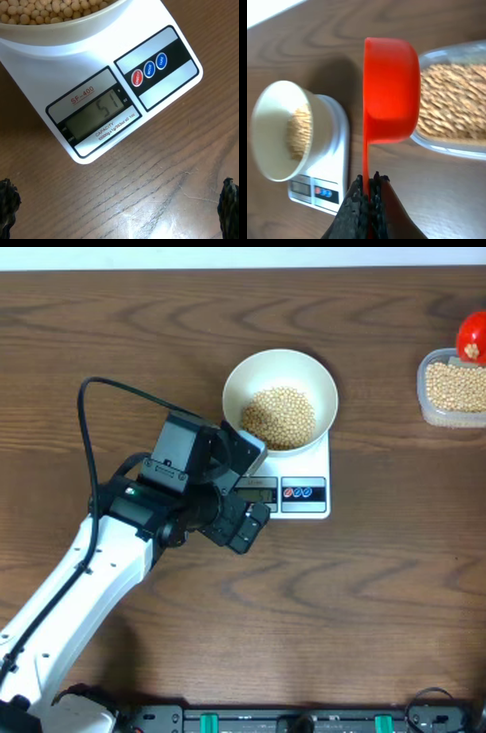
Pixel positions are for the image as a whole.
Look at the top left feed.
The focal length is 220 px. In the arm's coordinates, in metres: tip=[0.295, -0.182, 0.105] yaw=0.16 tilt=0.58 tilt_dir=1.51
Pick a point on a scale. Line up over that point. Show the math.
Scale: at (105, 99)
Going straight down, the gripper lands at: (102, 168)
Error right in the image ≈ 0.001 m
Error up in the image ≈ 0.062 m
Image right, in the arm's axes = (cos(yaw), sin(yaw)) = (cos(0.16), sin(0.16)) = (0.987, 0.159)
Image up, in the arm's axes = (-sin(yaw), cos(yaw)) = (-0.159, 0.987)
Move = error right × image right + error up × image up = 0.001 × (0.987, 0.159) + 0.062 × (-0.159, 0.987) = (-0.009, 0.061) m
New position = tip + move = (0.295, -0.182) + (-0.009, 0.061) = (0.286, -0.121) m
Distance to move = √((-0.009)² + 0.061²) = 0.062 m
Lined up to begin with (within 0.02 m)? 0.062 ≥ 0.02, so no
